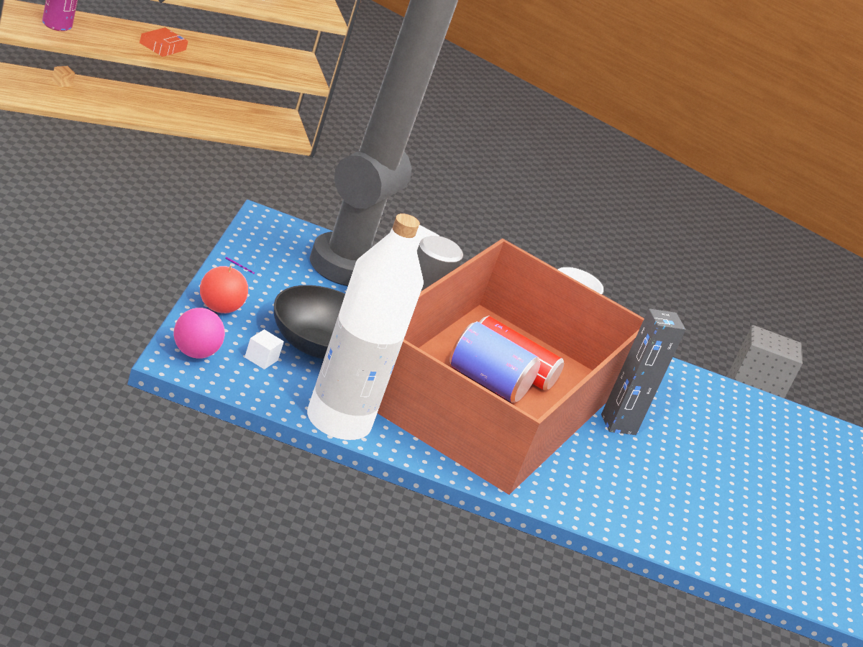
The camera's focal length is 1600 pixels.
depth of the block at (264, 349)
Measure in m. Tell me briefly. Roughly 2.14 meters.
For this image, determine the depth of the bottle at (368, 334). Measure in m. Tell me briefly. Depth: 1.99 meters.
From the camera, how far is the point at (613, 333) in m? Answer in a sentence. The camera is 2.36 meters from the point at (613, 333).
